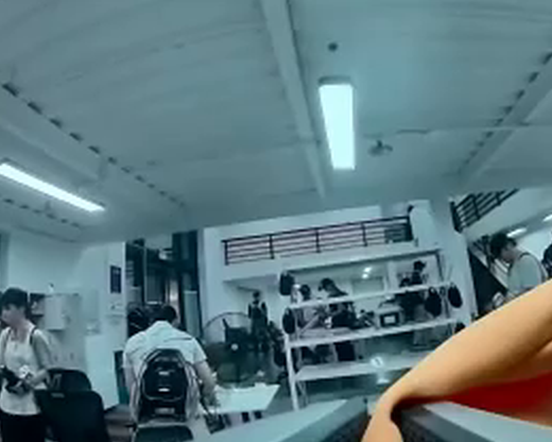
Find the real distance, not the image one, between the spot at pixel (219, 156) and the spot at pixel (153, 392). Round it.
=> 210 cm.
Estimate how far from the lens the spot at pixel (85, 398) is. Round it.
=> 173 cm.
What's the camera's distance to the spot at pixel (219, 156)? Round it.
=> 312 cm.
